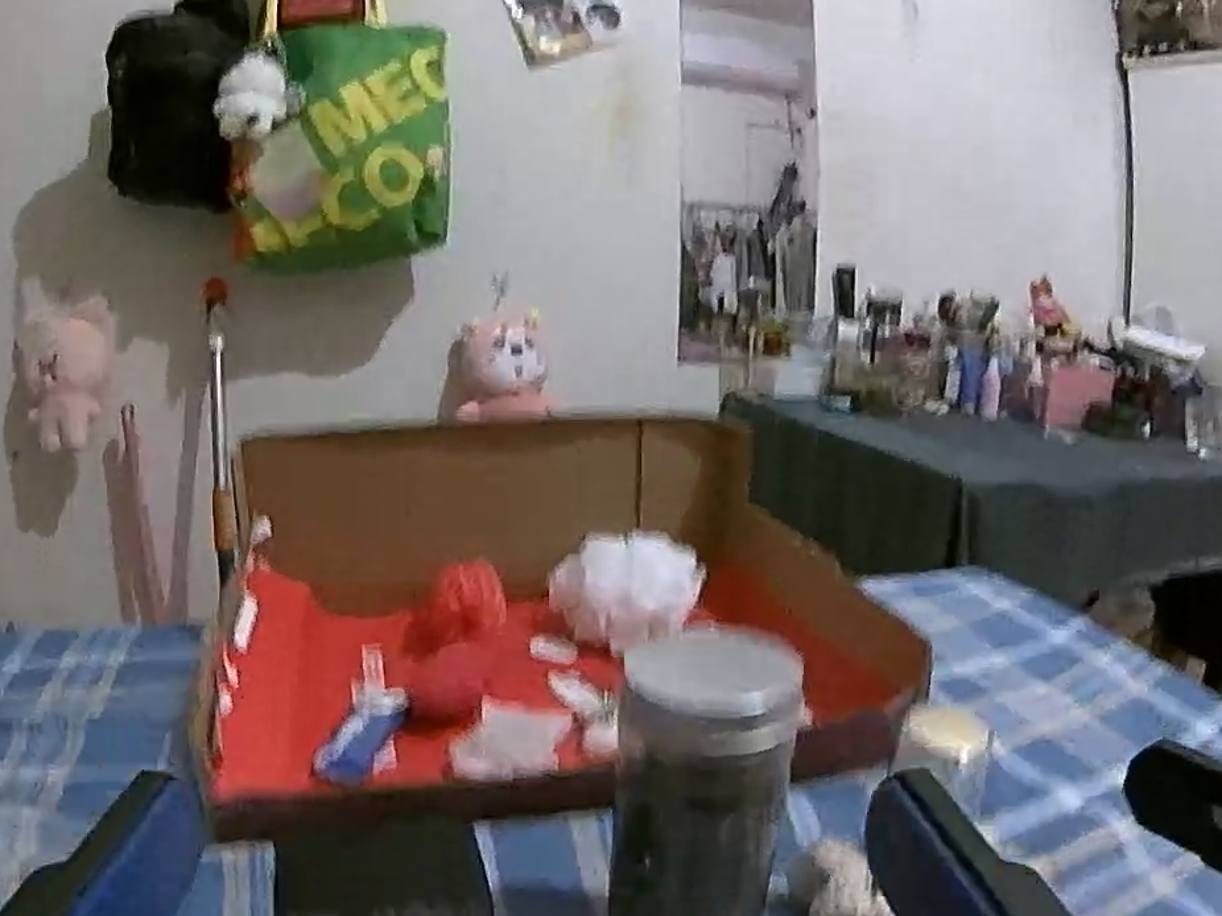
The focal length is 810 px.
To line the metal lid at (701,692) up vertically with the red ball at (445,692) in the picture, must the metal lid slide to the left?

yes

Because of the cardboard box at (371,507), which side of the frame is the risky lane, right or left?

left

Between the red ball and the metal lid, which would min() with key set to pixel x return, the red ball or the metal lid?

the red ball

